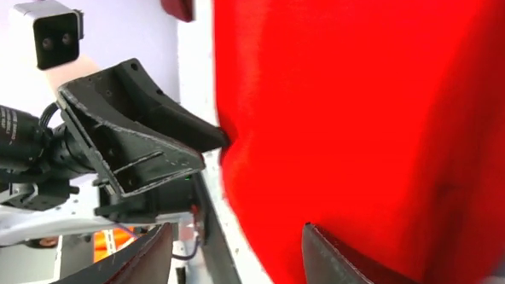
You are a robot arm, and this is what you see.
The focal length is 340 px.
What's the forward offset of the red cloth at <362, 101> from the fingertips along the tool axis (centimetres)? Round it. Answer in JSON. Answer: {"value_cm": 3}
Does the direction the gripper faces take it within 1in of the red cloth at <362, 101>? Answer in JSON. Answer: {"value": false}
